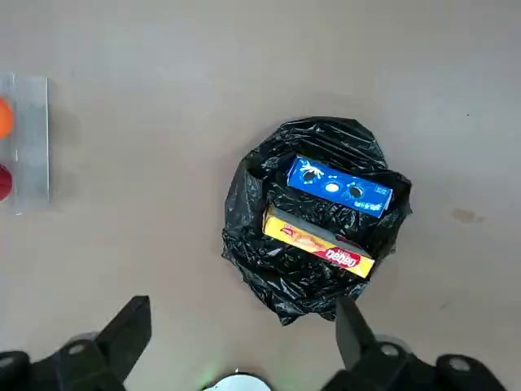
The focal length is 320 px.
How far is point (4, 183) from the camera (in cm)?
49.4
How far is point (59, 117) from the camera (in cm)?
56.1
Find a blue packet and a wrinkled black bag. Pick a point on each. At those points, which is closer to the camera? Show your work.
Blue packet: pixel (368, 197), depth ≈ 54.1 cm
Wrinkled black bag: pixel (295, 283), depth ≈ 61.6 cm
Compare the depths: 54.1 < 61.6
Closer to the camera: blue packet
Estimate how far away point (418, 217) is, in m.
0.62
